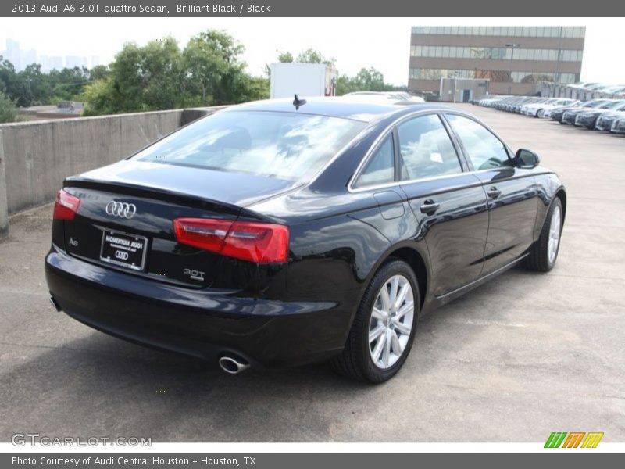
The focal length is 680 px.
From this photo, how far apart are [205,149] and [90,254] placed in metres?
0.97

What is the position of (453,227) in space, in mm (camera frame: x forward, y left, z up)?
(4516, -942, 44)

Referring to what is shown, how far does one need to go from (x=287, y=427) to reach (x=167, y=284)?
0.95 m

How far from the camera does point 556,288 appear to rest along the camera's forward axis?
20.0 feet

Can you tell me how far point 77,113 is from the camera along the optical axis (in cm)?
7431

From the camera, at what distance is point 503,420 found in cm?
360

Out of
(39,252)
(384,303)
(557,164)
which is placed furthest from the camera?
(557,164)

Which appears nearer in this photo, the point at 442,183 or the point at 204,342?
the point at 204,342

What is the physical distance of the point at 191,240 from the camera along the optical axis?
324cm

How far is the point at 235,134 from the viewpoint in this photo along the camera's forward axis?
428 cm

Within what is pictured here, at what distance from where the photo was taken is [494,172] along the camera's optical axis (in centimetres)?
527

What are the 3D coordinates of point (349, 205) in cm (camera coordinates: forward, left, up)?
(365, -20, 16)

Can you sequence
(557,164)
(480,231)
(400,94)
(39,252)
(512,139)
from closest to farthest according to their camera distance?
1. (480,231)
2. (39,252)
3. (557,164)
4. (512,139)
5. (400,94)

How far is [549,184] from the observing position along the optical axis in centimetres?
623

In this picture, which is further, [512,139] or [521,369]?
[512,139]

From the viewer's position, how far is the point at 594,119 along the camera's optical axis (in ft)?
113

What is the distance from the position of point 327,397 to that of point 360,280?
72 cm

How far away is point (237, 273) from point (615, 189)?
1128 centimetres

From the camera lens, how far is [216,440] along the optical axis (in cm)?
327

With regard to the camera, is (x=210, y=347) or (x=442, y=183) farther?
(x=442, y=183)

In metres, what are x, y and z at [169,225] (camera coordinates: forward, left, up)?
(3.30, 0.70, 0.04)

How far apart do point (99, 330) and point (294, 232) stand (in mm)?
1212

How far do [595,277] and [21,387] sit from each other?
5169mm
